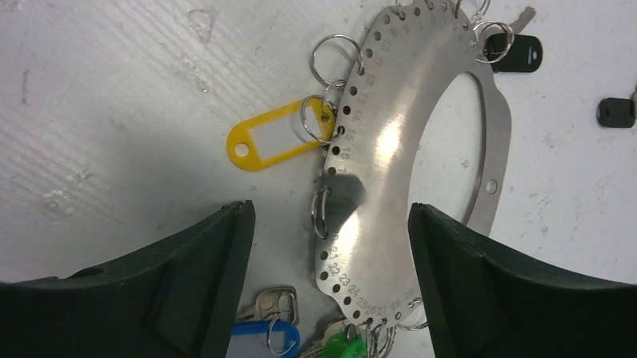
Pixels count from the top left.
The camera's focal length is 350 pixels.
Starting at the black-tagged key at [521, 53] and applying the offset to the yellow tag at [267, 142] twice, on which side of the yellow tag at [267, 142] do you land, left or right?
Left
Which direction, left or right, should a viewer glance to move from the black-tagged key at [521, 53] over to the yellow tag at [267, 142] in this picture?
Left
